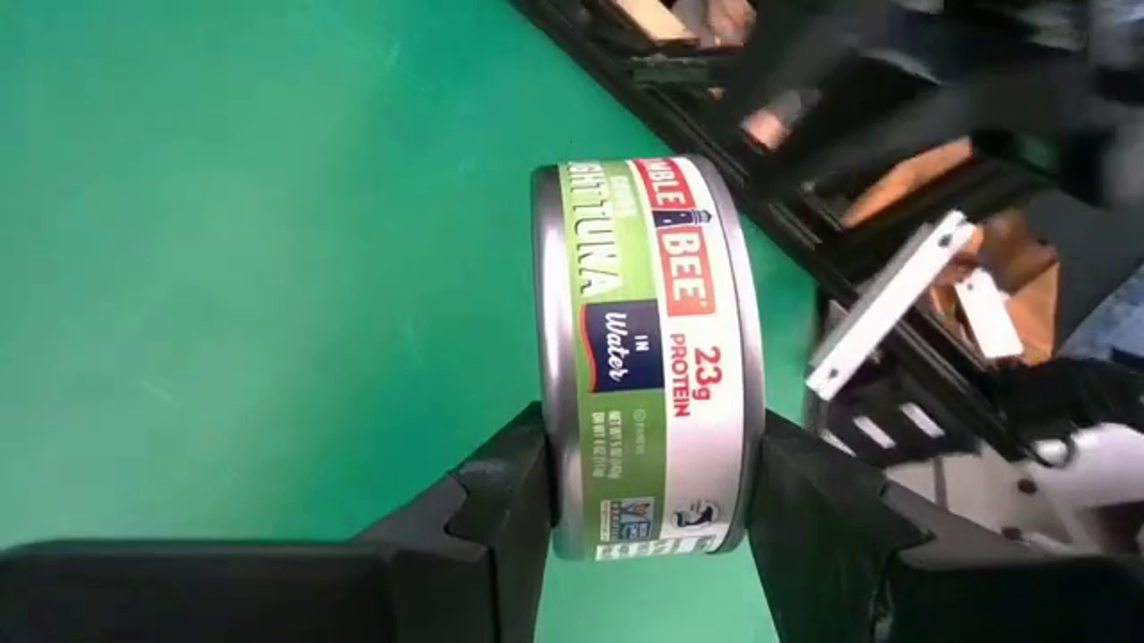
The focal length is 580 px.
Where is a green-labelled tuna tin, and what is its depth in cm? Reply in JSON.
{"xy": [646, 286], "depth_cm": 9.1}
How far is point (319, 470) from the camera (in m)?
0.20
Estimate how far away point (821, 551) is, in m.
0.06
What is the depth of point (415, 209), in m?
0.27
